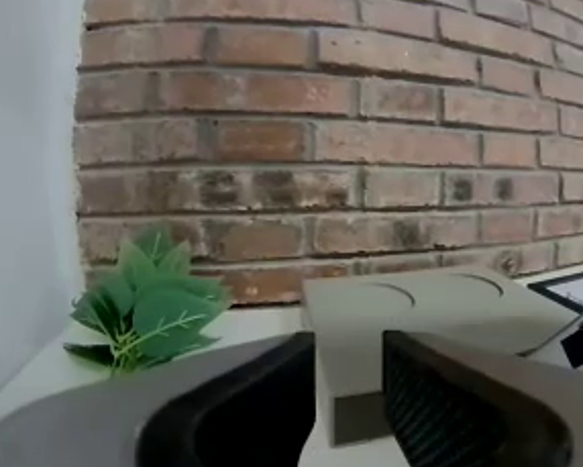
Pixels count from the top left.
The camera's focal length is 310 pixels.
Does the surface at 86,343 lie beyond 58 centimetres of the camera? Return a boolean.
False

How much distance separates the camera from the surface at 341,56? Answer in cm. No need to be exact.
I'd estimate 33 centimetres.

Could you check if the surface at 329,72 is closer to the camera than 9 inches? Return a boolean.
False

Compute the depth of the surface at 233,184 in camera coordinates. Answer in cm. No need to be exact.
I'd say 36 centimetres.

